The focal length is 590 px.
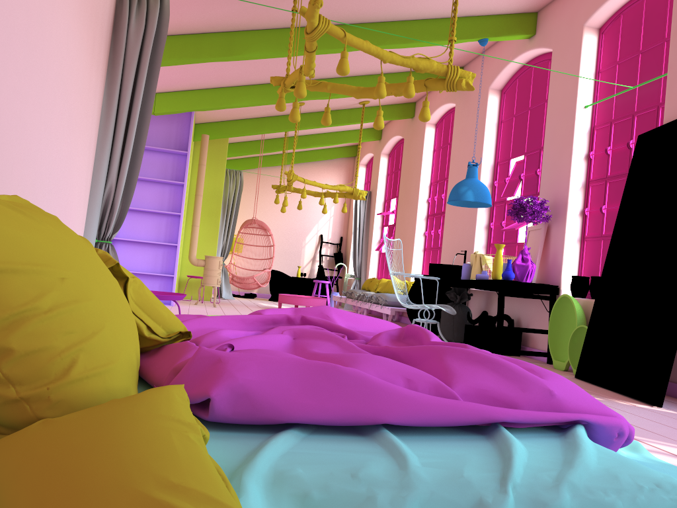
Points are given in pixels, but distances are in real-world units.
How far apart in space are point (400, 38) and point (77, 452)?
6461 millimetres

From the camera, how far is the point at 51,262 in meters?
1.39

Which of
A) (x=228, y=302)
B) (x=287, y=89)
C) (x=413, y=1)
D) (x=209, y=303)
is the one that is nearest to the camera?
(x=287, y=89)

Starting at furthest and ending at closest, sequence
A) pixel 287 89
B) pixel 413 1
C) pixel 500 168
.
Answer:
pixel 500 168
pixel 413 1
pixel 287 89

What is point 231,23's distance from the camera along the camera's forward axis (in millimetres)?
6052

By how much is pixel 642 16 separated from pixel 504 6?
63.7 inches

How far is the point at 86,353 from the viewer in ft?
4.45

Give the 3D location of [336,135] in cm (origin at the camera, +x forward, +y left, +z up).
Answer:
(1277, 5, 273)

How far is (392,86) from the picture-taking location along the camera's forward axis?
5.17m

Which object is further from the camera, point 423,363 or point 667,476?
point 423,363

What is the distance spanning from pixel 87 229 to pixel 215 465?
338 cm

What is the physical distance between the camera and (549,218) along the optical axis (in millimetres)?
6332

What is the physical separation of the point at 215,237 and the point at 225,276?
1.55m

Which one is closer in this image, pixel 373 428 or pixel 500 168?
pixel 373 428

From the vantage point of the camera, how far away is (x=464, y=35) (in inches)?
272

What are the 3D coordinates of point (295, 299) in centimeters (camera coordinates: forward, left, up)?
(1023, 74, -67)

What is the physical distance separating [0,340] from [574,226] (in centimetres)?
589

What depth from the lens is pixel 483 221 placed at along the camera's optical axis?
8166 mm

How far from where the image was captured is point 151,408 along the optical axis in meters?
1.19

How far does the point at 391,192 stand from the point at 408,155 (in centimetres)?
155

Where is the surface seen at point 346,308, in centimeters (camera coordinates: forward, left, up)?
(1297, -17, -106)

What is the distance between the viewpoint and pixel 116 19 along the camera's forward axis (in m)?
4.41

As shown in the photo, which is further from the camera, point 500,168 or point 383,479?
point 500,168
